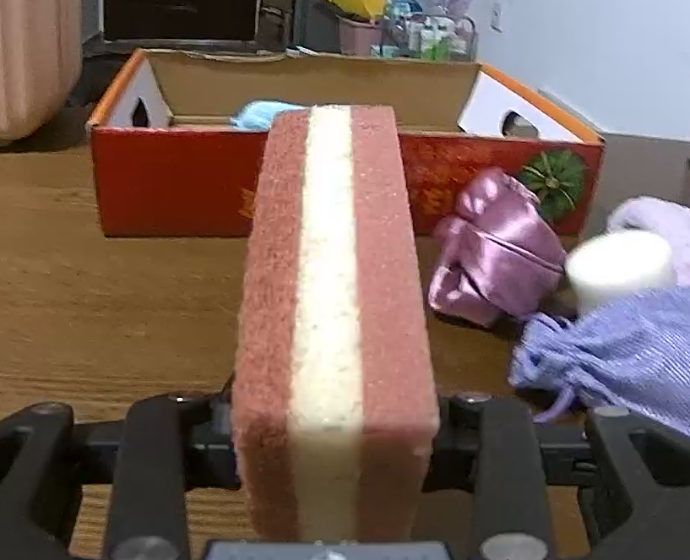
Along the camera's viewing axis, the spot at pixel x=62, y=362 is 271 millimetres out.
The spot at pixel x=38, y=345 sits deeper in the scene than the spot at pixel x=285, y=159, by 139 millimetres.
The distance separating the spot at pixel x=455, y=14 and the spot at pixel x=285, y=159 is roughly 2297 millimetres.
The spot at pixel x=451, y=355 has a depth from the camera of 305 millimetres.
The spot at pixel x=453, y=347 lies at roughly 311 millimetres from the camera.
